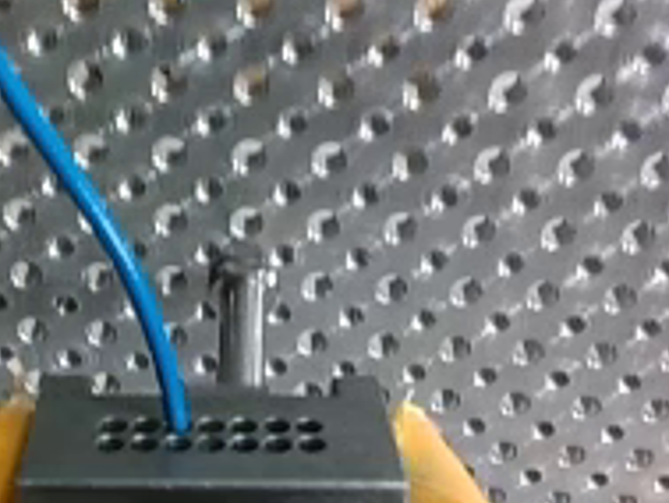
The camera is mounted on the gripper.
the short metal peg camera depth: 277 mm
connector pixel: (210, 462)
